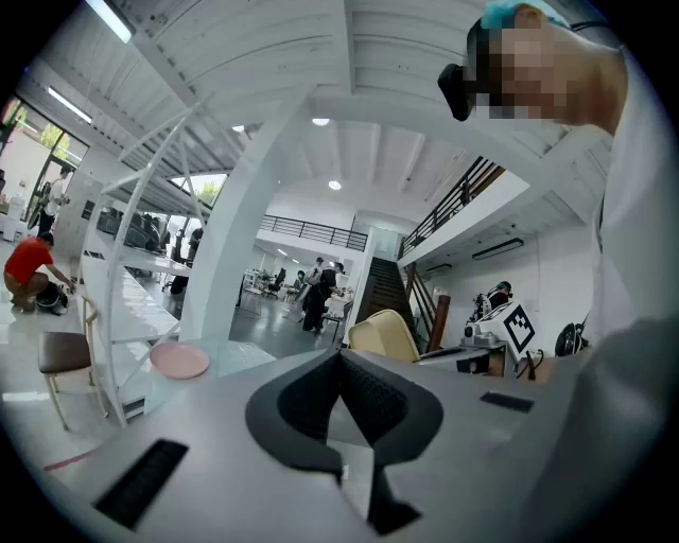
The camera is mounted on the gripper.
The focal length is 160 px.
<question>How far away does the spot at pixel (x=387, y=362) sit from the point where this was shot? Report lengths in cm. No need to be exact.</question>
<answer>9</answer>
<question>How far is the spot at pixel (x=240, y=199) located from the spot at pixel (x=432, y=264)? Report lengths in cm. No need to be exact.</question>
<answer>514</answer>
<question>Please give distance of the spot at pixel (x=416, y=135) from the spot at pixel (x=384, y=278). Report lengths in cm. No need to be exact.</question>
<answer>488</answer>
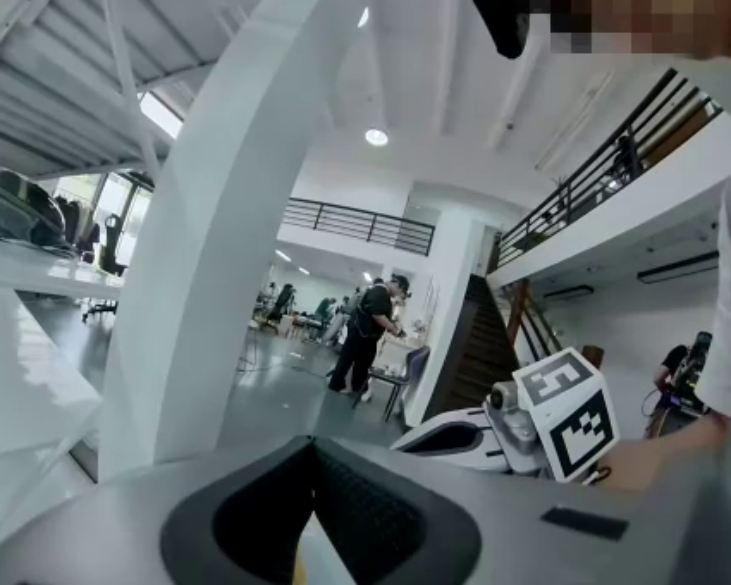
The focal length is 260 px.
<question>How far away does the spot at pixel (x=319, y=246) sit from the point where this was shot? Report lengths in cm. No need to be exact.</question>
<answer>646</answer>
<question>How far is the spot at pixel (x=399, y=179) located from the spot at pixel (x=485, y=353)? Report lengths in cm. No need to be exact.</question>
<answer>488</answer>
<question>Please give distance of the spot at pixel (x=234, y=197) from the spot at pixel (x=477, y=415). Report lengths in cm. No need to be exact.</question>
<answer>53</answer>
